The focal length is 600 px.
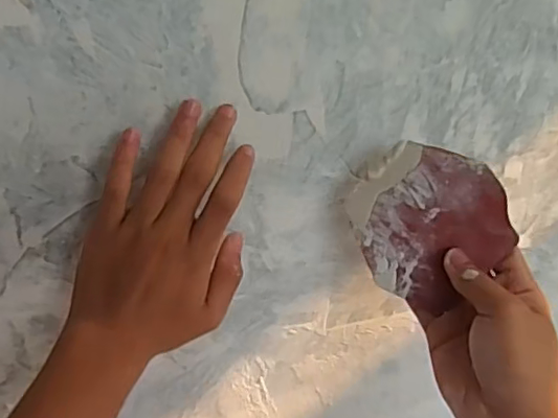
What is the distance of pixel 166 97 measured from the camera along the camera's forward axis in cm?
37.4

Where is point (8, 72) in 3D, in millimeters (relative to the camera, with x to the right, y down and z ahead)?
(-156, -79, 343)

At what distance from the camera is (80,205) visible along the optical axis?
382 mm

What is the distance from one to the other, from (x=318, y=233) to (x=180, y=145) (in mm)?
138

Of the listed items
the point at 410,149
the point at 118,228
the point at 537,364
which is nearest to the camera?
the point at 537,364

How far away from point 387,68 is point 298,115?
0.228 ft

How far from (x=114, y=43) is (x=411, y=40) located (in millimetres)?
195

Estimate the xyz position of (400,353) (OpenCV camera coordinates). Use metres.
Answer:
(0.104, 0.124, 0.508)

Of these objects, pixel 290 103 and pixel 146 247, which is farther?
pixel 290 103

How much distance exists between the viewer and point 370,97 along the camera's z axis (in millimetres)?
414

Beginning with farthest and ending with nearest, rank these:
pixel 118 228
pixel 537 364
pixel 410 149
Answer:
1. pixel 410 149
2. pixel 118 228
3. pixel 537 364

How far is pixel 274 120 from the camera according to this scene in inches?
15.74

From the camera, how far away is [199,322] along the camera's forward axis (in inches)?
14.71

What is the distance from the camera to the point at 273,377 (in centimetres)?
48.5

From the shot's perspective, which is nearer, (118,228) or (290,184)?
(118,228)

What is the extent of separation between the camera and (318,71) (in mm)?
397

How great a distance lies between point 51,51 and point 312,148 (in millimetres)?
177

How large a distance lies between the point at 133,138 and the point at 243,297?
156 mm

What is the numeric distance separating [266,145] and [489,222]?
0.500 ft

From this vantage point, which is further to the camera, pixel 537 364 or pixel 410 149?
pixel 410 149

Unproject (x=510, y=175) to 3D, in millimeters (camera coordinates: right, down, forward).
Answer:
(183, -27, 473)

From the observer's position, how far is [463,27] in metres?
0.415

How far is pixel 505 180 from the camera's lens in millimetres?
474
